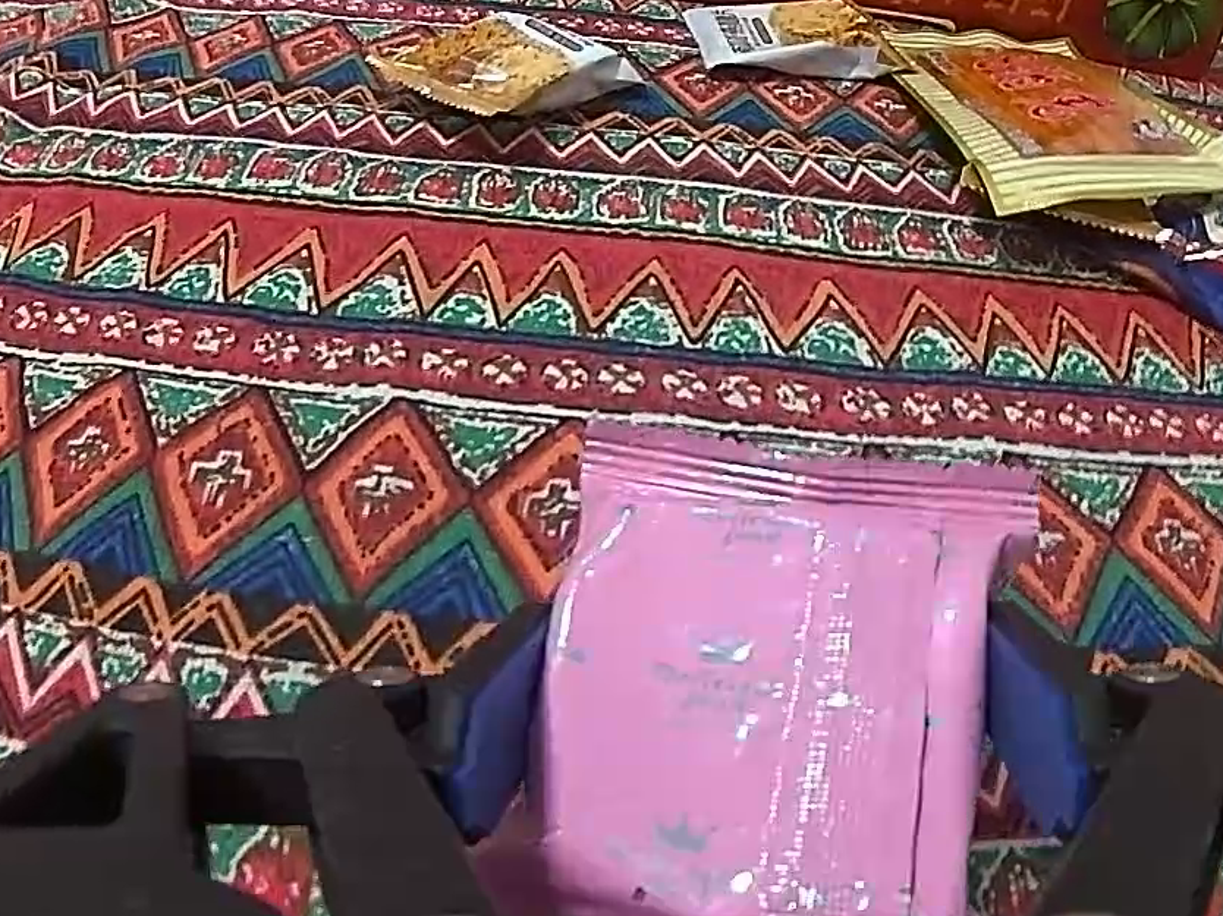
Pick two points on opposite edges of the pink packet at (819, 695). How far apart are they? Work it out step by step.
True size: about 5.5 cm
Endpoints: (546, 665), (984, 714)
Size in pixels = sqrt((984 - 546)^2 + (714 - 665)^2) = 441 px
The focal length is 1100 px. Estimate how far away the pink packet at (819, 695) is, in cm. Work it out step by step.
Depth = focal length * true size / size in pixels = 1100 * 5.5 / 441 = 13.7 cm
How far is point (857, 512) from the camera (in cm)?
15.3
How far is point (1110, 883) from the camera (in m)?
0.07
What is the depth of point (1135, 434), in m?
0.28
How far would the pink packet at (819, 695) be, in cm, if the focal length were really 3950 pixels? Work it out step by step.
Depth = focal length * true size / size in pixels = 3950 * 5.5 / 441 = 49.3 cm
